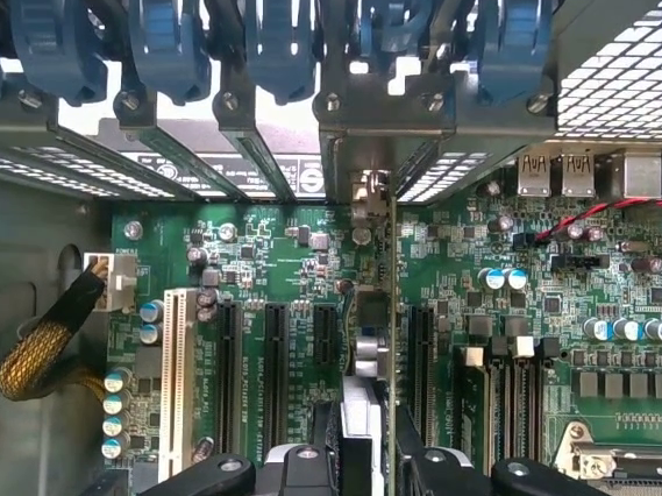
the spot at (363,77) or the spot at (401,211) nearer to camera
the spot at (363,77)

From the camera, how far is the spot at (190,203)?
20.3 centimetres

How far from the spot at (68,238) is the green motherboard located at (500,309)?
18.4 centimetres

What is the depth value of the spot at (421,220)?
20.2 centimetres

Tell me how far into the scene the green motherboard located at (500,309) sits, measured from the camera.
20.0 centimetres

